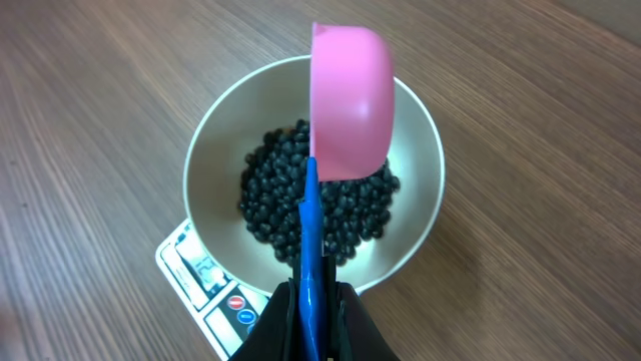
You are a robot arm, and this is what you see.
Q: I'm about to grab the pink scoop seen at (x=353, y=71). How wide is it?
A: Around 36 millimetres.
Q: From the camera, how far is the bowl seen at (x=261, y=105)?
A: Around 258 millimetres.
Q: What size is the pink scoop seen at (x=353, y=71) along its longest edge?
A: Around 69 millimetres.
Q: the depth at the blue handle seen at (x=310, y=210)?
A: Around 95 millimetres.
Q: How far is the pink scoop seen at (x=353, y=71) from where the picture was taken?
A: Around 133 millimetres.
